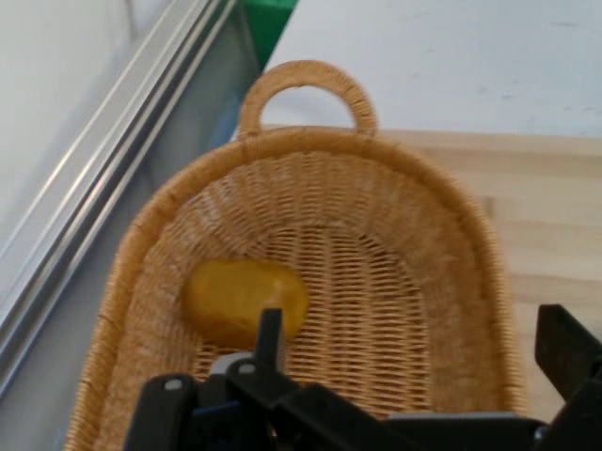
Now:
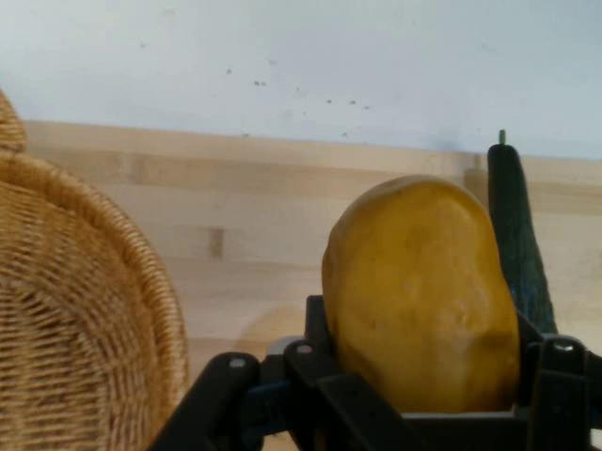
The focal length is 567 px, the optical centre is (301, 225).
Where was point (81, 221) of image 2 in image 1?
[409, 180]
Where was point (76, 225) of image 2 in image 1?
[404, 184]
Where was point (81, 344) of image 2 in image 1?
[401, 266]
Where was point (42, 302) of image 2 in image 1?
[373, 239]
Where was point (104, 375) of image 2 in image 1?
[421, 286]
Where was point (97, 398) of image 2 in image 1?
[418, 300]
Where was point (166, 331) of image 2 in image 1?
[487, 237]
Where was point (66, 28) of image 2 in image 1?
[358, 68]
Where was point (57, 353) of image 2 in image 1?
[387, 270]
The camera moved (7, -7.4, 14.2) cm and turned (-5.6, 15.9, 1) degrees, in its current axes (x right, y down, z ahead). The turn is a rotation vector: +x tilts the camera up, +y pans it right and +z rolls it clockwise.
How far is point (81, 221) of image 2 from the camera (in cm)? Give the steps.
Match in image 1: (409, 180)
Lens distortion: small
Corrected for the turn = (409, 180) rotated by (5.6, -15.9, -1) degrees = (249, 124)
Disparity in x = 249 − 81 = 168 px
Pixels from centre = 249 − 301 = -52 px
Depth = (focal length × move right − pixels from centre × move ahead) ÷ disparity = (567 × 7 − (-52) × 14.2) ÷ 168 = (3969 − (-738.4)) ÷ 168 = 4707.4 ÷ 168 = 28.0 cm
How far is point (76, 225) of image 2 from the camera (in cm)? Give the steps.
Match in image 1: (404, 184)
Lens distortion: small
Corrected for the turn = (404, 184) rotated by (5.6, -15.9, -1) degrees = (244, 128)
Disparity in x = 244 − 76 = 168 px
Pixels from centre = 244 − 301 = -57 px
Depth = (focal length × move right − pixels from centre × move ahead) ÷ disparity = (567 × 7 − (-57) × 14.2) ÷ 168 = (3969 − (-809.4)) ÷ 168 = 4778.4 ÷ 168 = 28.4 cm
